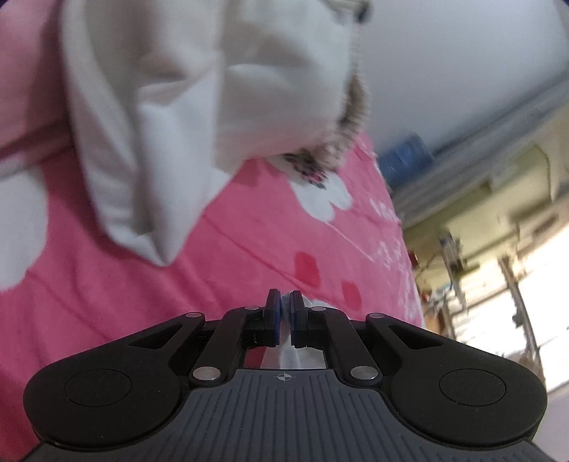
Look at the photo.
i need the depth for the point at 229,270 ~19.1 centimetres.
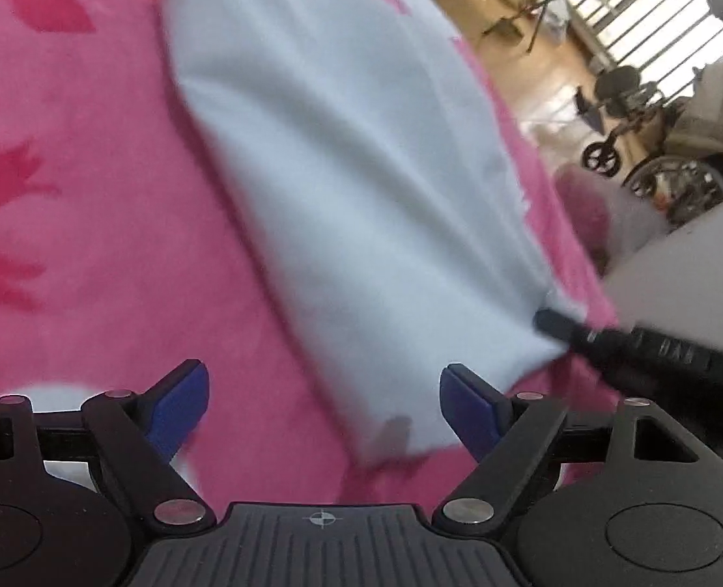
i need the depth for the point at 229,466 ~16.2 centimetres.
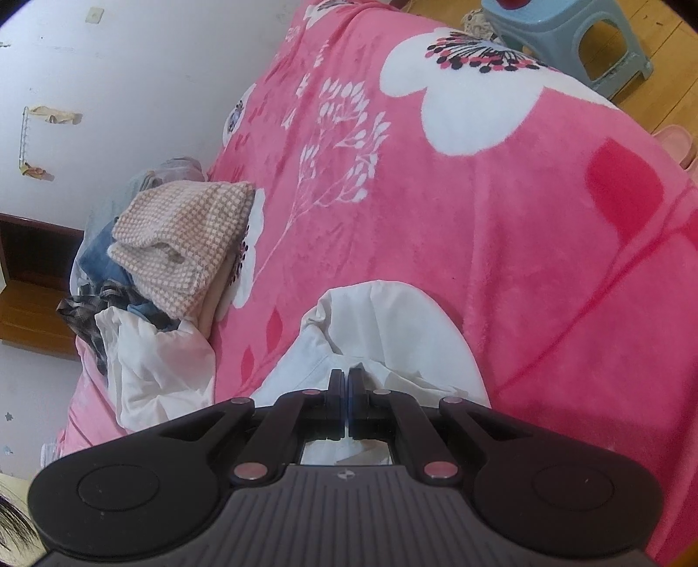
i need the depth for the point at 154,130 ~135.9 centimetres.
